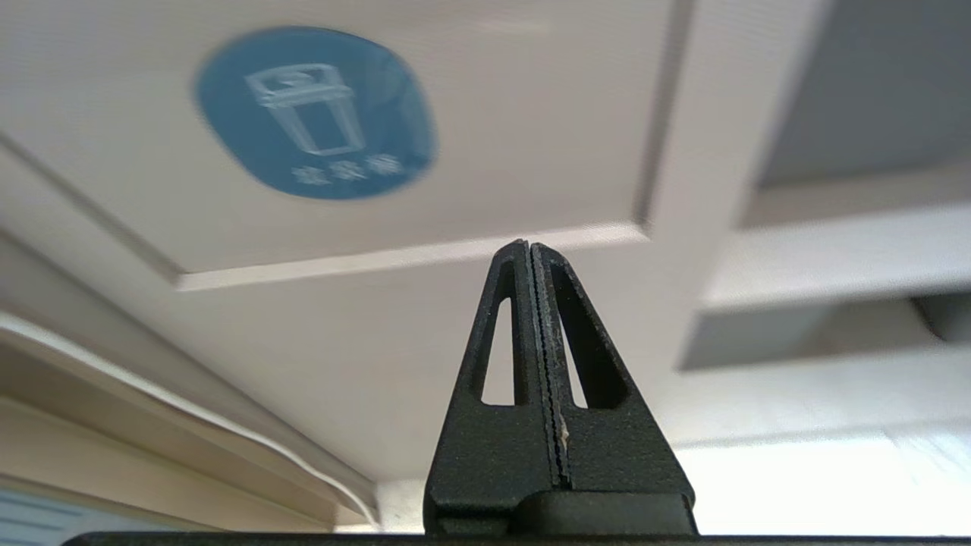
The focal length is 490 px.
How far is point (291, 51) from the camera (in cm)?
18.9
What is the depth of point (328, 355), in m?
0.40
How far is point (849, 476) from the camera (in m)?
0.68
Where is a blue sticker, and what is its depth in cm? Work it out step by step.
Pixel: (315, 114)
Opposite edges: (202, 113), (429, 113)
Span in pixels = 429 − 202 = 227 px
True span ≈ 9.7 cm
Depth = focal length × true span ÷ span in pixels = 490 × 9.7 ÷ 227 = 20.9 cm
